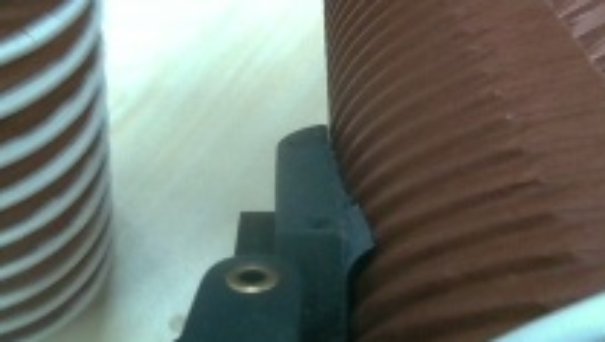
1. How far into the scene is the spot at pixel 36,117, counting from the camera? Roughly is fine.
14cm
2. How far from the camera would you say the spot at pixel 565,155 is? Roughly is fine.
7cm
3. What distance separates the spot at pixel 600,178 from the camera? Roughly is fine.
7cm
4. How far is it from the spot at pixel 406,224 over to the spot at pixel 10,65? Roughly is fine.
9cm
